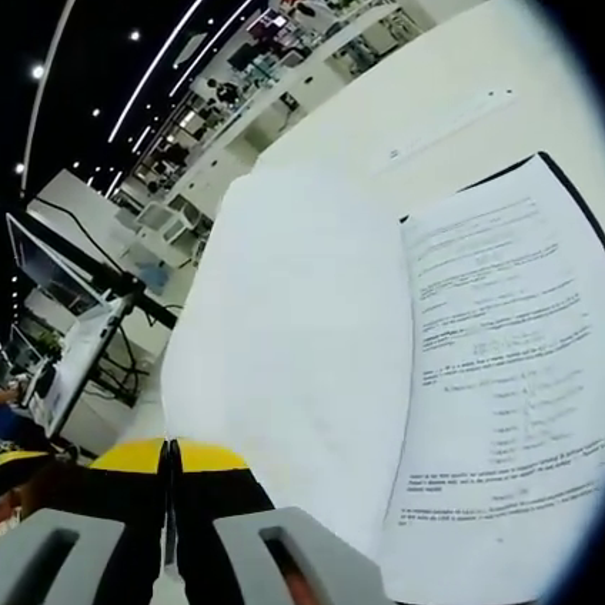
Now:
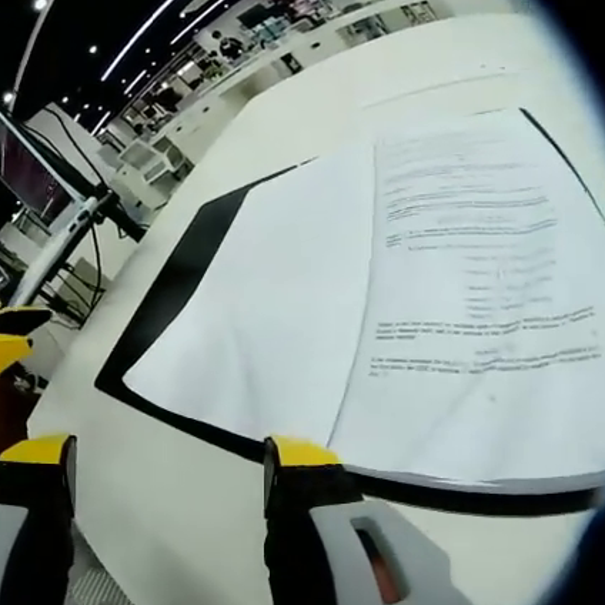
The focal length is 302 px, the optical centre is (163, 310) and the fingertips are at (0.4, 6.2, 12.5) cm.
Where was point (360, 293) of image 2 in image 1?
[397, 430]
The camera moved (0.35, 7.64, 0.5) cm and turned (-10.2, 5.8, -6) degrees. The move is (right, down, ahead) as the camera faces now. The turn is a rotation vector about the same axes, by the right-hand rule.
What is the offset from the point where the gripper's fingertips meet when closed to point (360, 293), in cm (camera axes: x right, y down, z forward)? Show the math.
Same point in image 1: (397, 430)
Lens distortion: too large to triangulate
Depth ≈ 15.0 cm
Right of the camera ≈ 11.5 cm
Down from the camera ≈ -1.0 cm
From the fingertips = (right, down, depth) − fingertips = (11.5, -1.0, 15.0) − (0.4, 6.2, 12.5) = (11.1, -7.2, 2.5) cm
Between the fingers? no
